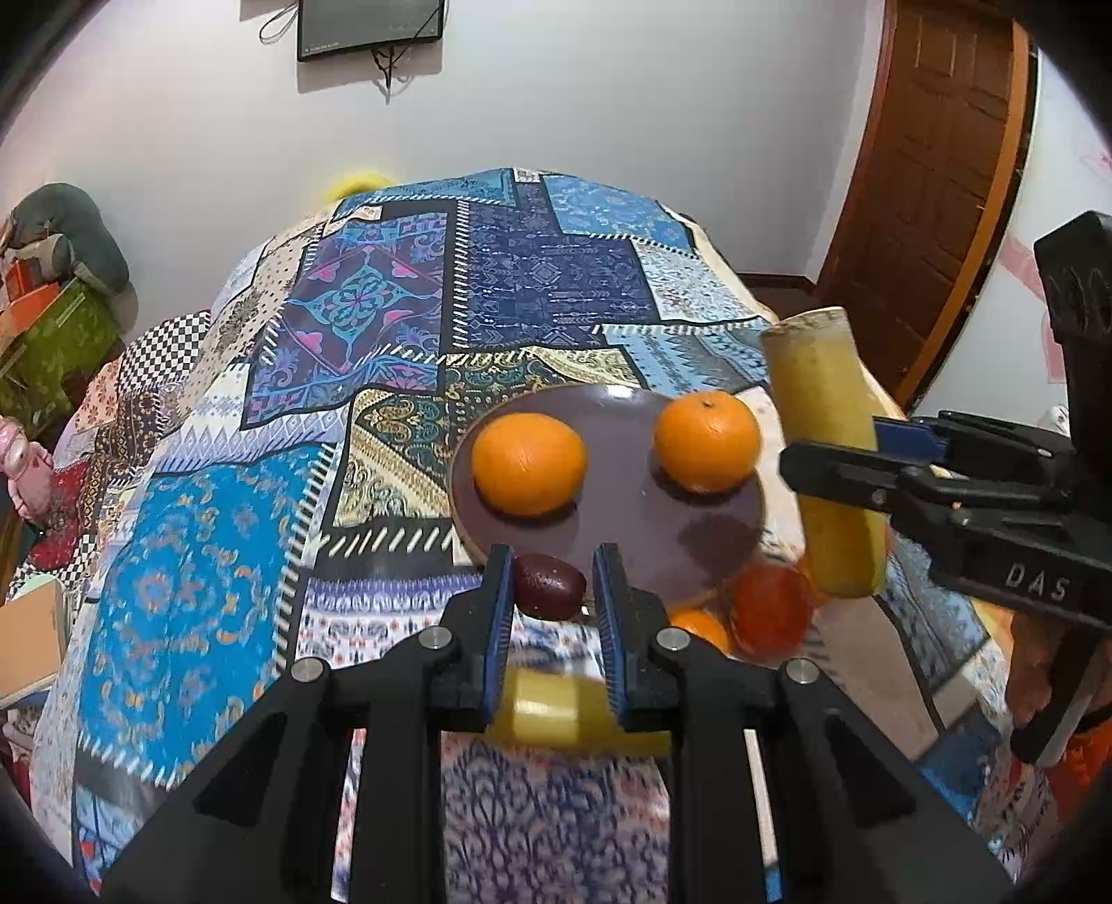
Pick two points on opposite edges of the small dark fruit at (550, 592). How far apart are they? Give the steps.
True span ≈ 2.0 cm
Edge pixels: (550, 555), (550, 621)
Span in the image = 621 - 555 = 66 px
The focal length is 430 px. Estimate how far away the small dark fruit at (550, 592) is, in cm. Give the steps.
Depth = focal length * true span / span in the image = 430 * 2.0 / 66 = 13.0 cm
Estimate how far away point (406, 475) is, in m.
0.252
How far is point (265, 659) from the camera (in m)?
0.162
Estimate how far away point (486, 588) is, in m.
0.098
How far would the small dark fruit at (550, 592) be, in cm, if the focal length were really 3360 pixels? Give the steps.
Depth = focal length * true span / span in the image = 3360 * 2.0 / 66 = 101.8 cm
